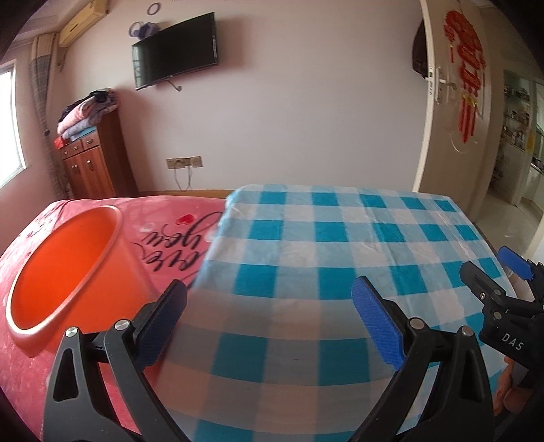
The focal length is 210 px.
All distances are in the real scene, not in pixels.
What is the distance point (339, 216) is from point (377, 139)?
3.915 ft

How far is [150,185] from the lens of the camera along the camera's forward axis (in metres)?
1.76

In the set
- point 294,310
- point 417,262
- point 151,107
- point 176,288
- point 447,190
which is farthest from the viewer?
point 151,107

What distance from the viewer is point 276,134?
4.437 feet

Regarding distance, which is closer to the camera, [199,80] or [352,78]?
[352,78]

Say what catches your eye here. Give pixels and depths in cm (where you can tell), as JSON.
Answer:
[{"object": "orange plastic bucket", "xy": [65, 269]}, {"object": "wall TV", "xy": [175, 51]}, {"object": "pink bedspread", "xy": [177, 231], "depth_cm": 54.9}, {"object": "blue checked cloth", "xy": [340, 245], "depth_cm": 32.5}, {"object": "wooden cabinet", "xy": [92, 163]}]

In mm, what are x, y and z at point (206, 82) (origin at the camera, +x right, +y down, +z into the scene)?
(-439, -978, 1175)

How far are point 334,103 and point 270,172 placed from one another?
68.7cm

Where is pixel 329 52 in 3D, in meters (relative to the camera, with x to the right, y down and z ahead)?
(0.379, -1.065, 0.950)

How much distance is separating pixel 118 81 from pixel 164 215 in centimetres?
165.7

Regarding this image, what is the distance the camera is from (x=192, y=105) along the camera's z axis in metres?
1.29

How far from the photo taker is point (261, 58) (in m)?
1.04

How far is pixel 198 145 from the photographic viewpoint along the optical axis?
1.48 meters

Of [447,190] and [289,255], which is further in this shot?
[447,190]

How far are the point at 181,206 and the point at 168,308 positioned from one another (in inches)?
24.49

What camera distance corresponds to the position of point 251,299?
0.839 feet

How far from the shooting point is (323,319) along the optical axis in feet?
0.74

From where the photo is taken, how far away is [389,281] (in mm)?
256
